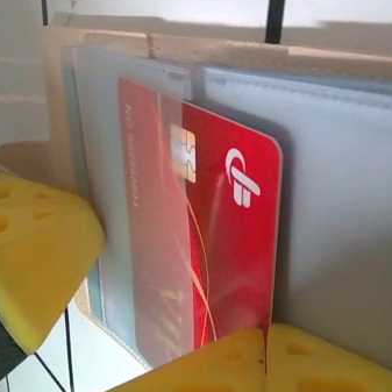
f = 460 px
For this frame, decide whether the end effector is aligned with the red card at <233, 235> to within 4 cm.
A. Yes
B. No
A
